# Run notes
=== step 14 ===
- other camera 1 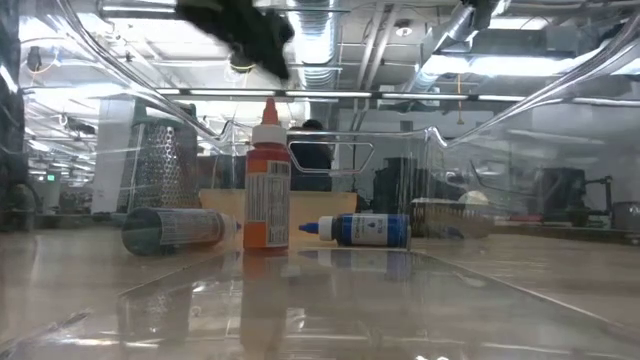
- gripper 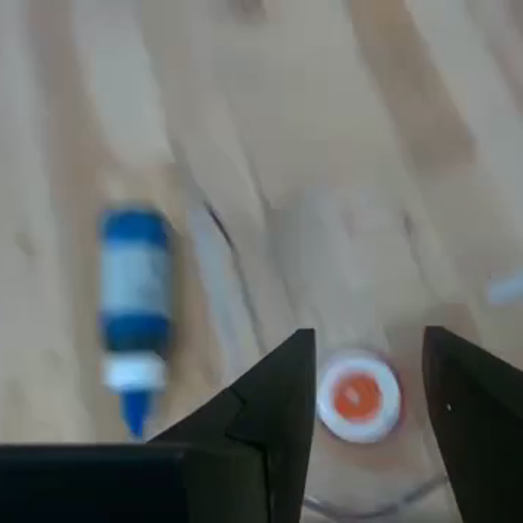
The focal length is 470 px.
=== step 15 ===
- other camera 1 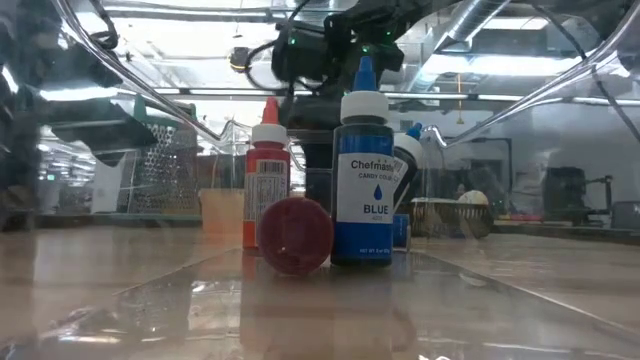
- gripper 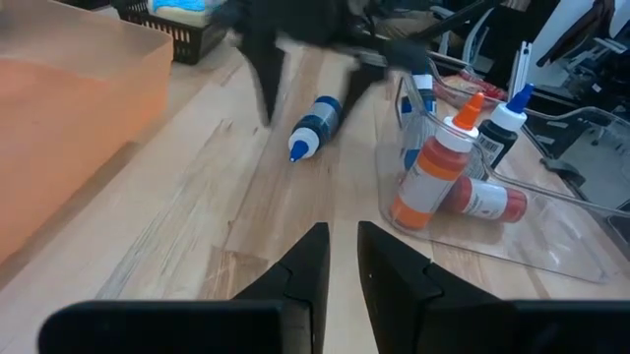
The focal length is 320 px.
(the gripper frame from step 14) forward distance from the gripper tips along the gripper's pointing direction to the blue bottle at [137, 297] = 4.7 in
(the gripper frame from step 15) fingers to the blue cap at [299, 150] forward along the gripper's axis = 7.9 in
